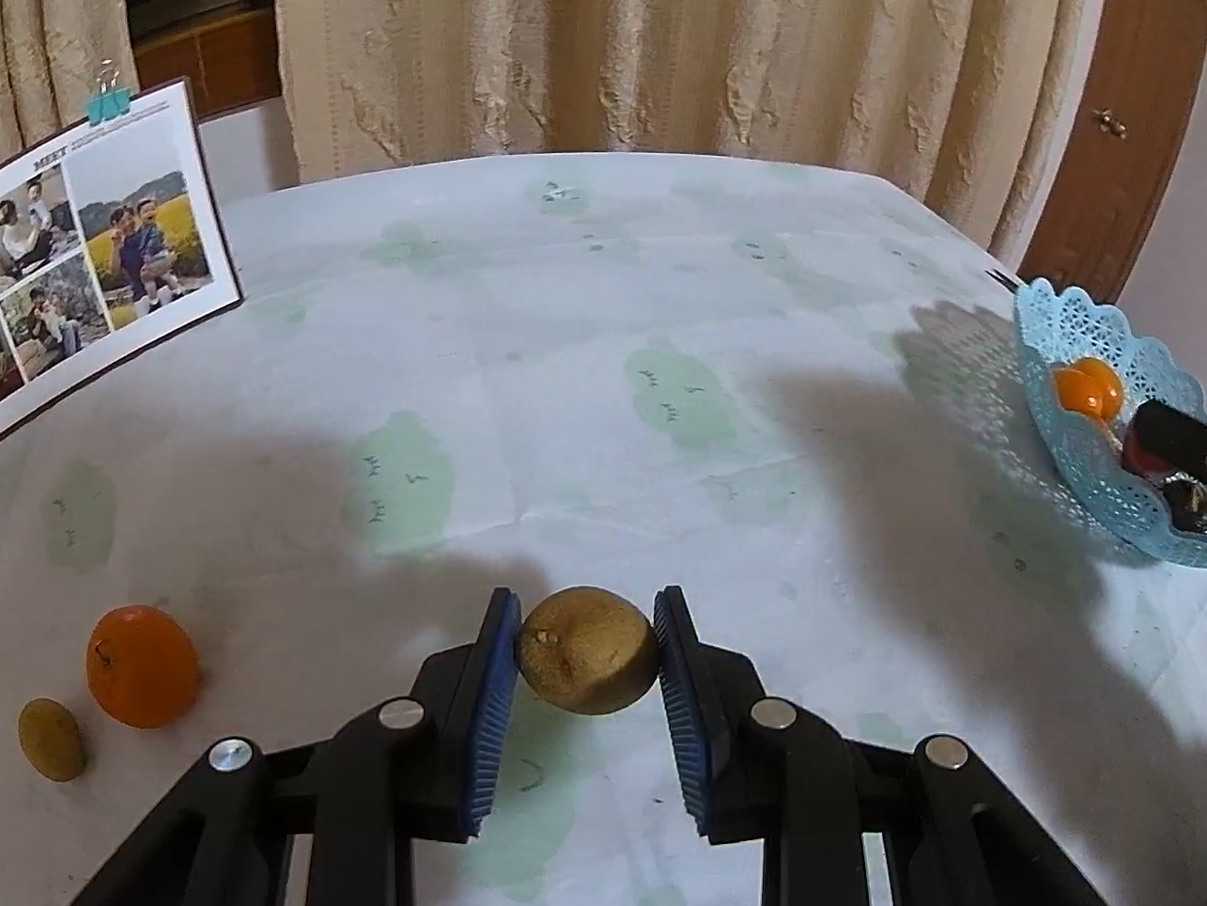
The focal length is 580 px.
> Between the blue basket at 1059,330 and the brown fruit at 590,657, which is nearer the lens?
brown fruit
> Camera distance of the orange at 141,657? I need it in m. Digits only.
0.120
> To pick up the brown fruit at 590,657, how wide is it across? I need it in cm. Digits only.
2.8
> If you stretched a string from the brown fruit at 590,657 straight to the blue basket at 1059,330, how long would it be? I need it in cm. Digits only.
36.4
